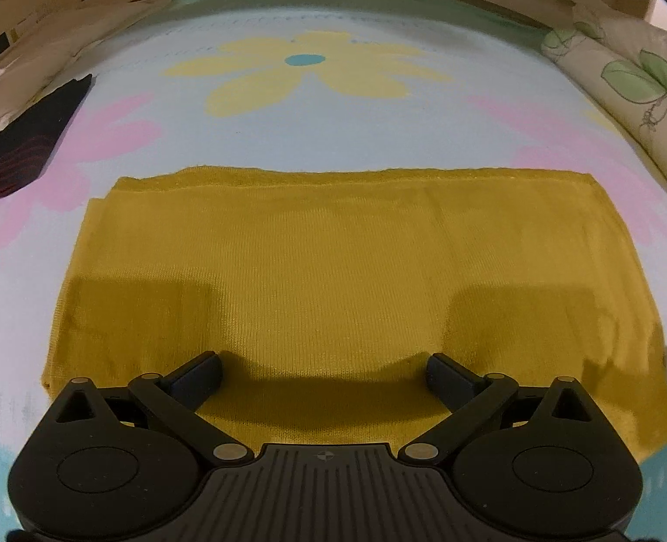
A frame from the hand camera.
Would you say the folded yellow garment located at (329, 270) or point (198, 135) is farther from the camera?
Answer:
point (198, 135)
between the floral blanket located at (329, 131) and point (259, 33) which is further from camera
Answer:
point (259, 33)
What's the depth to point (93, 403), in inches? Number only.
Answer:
2.6
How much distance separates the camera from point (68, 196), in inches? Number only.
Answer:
7.8
